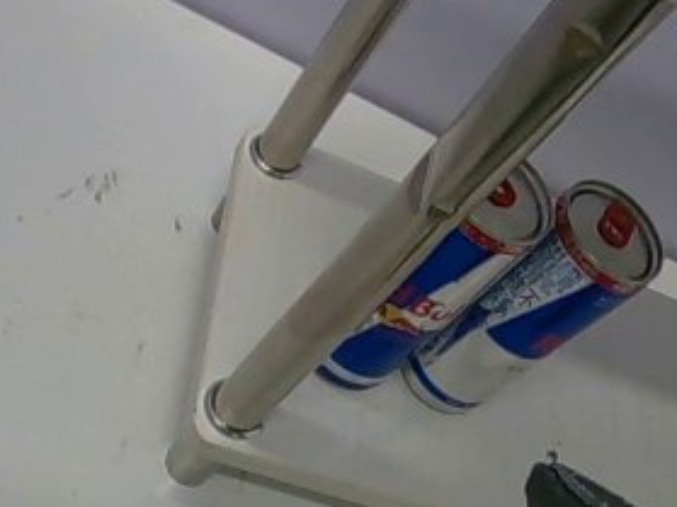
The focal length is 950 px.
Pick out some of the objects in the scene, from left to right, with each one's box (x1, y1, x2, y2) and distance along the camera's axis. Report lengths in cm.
blue and silver can: [318, 165, 553, 391], 37.4 cm
blue and silver can: [405, 182, 665, 412], 39.4 cm

